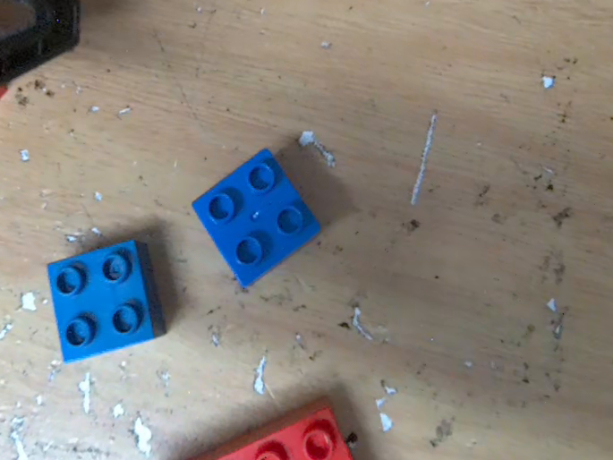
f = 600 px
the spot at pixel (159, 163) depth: 21 cm
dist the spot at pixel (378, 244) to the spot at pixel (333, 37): 7 cm
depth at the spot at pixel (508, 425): 21 cm
